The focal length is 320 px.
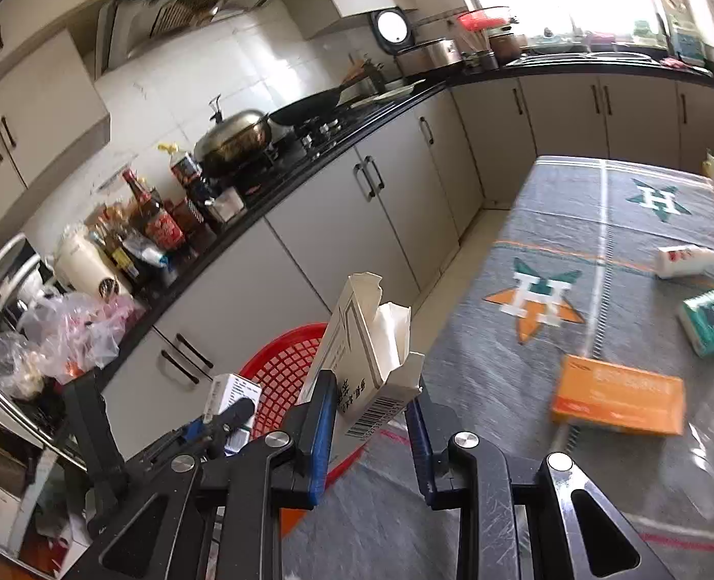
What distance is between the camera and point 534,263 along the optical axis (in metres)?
0.30

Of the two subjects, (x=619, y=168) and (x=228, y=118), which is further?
(x=228, y=118)

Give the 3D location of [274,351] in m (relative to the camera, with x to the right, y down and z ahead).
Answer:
(-0.105, 0.078, 0.385)

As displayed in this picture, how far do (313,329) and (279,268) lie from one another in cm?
50.0

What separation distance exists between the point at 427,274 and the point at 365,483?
1.19 meters

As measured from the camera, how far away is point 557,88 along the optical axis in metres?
0.92

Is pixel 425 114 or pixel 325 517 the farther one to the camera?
pixel 425 114

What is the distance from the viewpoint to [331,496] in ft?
0.69

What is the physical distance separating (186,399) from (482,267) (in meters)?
0.75

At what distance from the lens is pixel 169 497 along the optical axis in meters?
0.05

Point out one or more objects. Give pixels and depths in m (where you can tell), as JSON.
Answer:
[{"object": "grey tablecloth", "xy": [602, 252], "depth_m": 0.264}, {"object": "opened white carton", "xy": [367, 354], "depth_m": 0.110}, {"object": "orange box", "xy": [620, 402], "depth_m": 0.144}, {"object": "white tube", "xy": [687, 260]}, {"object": "basket", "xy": [280, 369], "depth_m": 0.395}]

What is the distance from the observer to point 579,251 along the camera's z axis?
0.28m

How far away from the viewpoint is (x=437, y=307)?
4.266 ft

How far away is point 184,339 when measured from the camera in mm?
664

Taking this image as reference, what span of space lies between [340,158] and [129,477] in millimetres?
939

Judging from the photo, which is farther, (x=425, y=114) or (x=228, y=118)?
(x=425, y=114)

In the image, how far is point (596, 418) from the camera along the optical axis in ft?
0.49

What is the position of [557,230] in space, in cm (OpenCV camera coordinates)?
(24.2, -7.3, 31.8)
